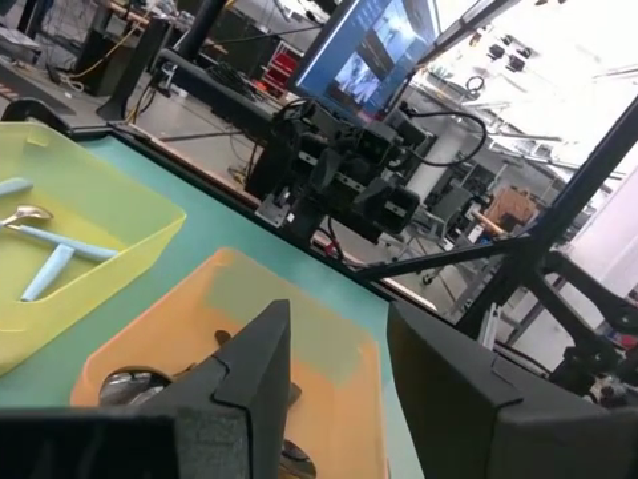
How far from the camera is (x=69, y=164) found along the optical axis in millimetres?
455

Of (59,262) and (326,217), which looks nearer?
(59,262)

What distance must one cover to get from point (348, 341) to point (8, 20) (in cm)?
438.4

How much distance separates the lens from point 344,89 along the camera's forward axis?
3.656ft

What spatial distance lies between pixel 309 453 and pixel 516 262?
0.55m

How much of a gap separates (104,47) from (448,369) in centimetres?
404.7

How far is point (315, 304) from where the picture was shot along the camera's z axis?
445mm

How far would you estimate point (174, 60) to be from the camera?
3.509 feet

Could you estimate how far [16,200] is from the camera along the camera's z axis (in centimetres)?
42.9

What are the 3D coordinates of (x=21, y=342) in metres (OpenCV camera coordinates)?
(-0.185, 0.064, 0.258)

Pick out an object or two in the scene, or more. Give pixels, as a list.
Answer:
- table (173, 280)

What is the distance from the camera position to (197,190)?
779mm

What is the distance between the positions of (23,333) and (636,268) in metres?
3.78

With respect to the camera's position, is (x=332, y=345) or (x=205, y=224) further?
(x=205, y=224)

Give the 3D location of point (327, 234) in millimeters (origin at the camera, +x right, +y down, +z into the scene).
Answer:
(15, -9, 828)

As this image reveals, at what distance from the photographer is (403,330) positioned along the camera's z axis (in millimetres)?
93

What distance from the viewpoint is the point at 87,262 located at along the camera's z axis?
1.329 ft
